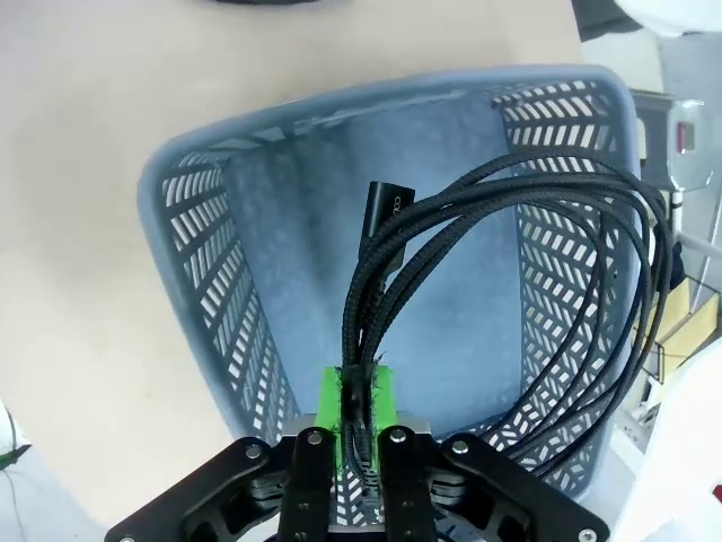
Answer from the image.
Which one is deeper in the image, the surface at (410, 386) or the surface at (701, 215)? surface at (701, 215)
Tell me how far it is between the surface at (90, 337) and the surface at (701, 215). (Unit: cm) 216
At what distance from the camera does the surface at (648, 156) appear in cm? 91
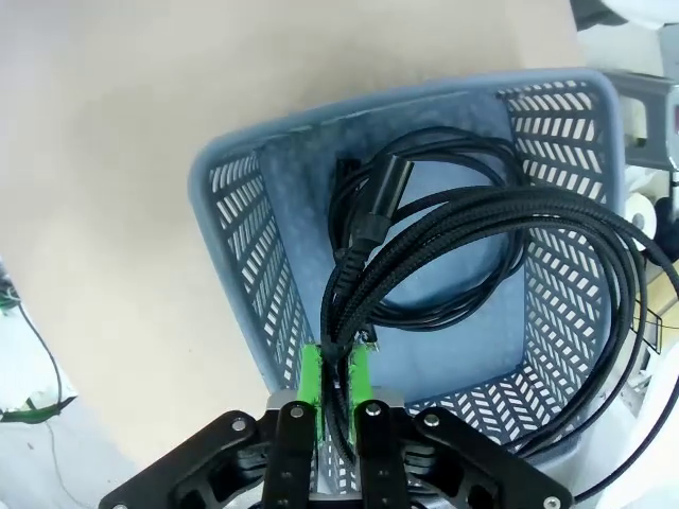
Which one is deeper in the image, the surface at (603, 328) or the surface at (32, 418)? surface at (32, 418)
Tell me how far it is between the surface at (65, 452) and the surface at (525, 424). (Unit: cm) 227
At what distance from the camera does the surface at (525, 424) appear in cm? 30
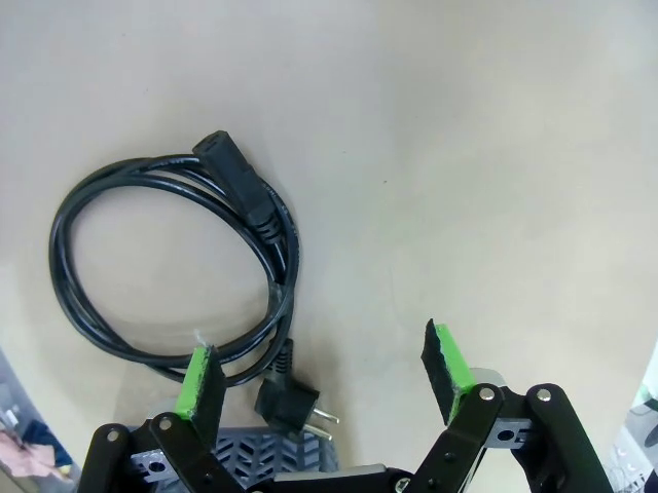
Which one is deeper in the image, the surface at (297, 64) or the surface at (161, 261)? surface at (161, 261)
Tell me how far it is between the surface at (160, 332) and the surface at (297, 64). (Unit: cm) 18
At what distance from the camera does the surface at (160, 332) appear in cm? 22
